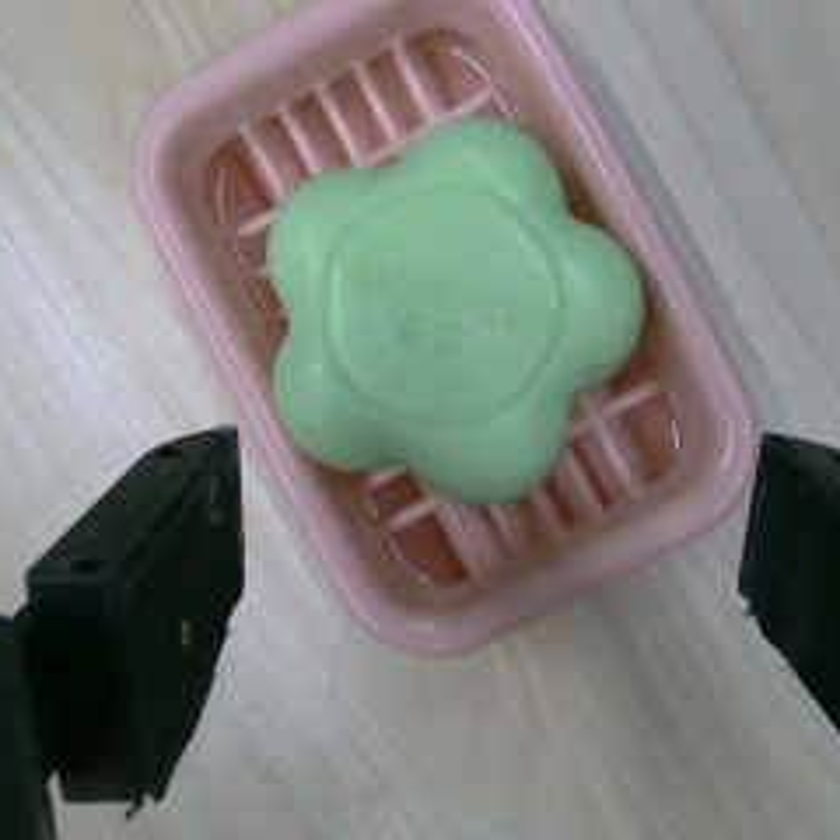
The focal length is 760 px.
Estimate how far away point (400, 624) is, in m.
0.142
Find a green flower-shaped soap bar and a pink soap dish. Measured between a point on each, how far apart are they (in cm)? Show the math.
Green flower-shaped soap bar: pixel (463, 299), depth ≈ 12.1 cm
Pink soap dish: pixel (432, 47), depth ≈ 16.6 cm
Difference across the image ≈ 6.3 cm
Depth difference = 16.6 - 12.1 = 4.5 cm
Distance = √(difference across the image² + depth difference²) = √(6.3² + 4.5²) = 7.7 cm
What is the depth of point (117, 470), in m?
0.179
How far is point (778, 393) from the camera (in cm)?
16.7
